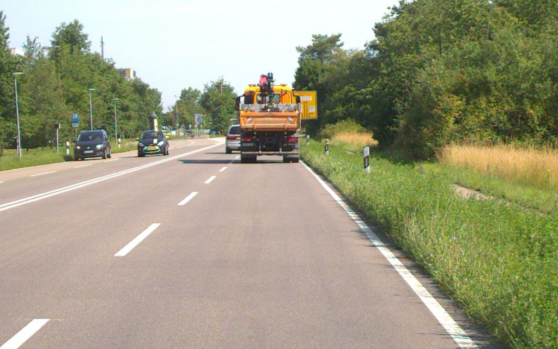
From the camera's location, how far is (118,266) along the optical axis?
56.5 ft

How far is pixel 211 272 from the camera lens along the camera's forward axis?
54.1 feet

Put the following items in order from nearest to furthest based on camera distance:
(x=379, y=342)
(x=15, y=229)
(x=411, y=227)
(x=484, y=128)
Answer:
(x=379, y=342) → (x=411, y=227) → (x=15, y=229) → (x=484, y=128)

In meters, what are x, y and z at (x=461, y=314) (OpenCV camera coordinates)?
(1.49, 1.13, 12.89)

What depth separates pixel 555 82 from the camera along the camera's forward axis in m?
55.5

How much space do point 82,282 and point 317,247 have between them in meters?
4.91

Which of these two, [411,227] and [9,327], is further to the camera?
[411,227]

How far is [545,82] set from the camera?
57.0 metres

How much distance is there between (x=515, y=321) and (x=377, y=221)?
1390cm

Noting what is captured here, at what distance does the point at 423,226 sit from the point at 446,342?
7.84 meters

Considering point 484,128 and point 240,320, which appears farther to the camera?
point 484,128

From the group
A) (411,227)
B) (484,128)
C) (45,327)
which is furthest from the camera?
(484,128)

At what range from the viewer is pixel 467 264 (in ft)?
47.0

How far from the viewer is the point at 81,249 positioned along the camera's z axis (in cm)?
1923

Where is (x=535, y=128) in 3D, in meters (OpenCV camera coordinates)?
(9.03, -1.61, 55.63)

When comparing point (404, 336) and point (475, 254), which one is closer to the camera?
point (404, 336)

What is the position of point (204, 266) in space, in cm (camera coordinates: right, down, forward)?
(-81, 99, 1711)

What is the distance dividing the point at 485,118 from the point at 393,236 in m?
35.3

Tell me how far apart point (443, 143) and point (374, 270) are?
40480 mm

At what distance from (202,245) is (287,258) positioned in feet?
7.55

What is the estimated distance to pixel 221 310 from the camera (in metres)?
13.1

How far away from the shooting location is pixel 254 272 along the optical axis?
648 inches

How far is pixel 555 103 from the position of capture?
5560cm
